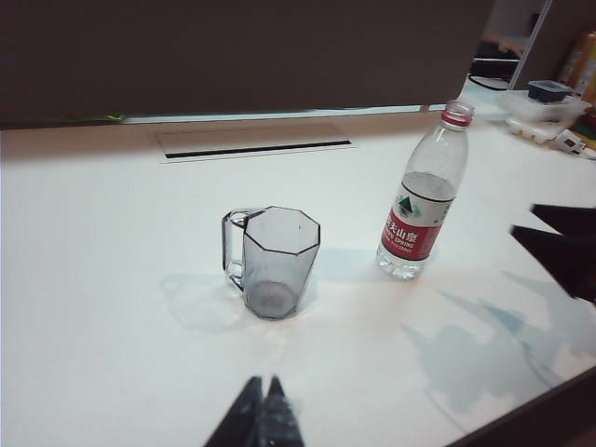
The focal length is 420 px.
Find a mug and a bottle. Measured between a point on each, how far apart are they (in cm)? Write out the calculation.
Mug: at (280, 237), depth ≈ 46.8 cm
Bottle: at (433, 174), depth ≈ 46.6 cm
Difference across the image ≈ 18.2 cm
Depth difference = 46.8 - 46.6 = 0.2 cm
Straight-line distance = √(difference across the image² + depth difference²) = √(18.2² + 0.2²) = 18.2 cm
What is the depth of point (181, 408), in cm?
37.0
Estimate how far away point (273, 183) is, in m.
0.708
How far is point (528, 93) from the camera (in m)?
1.096
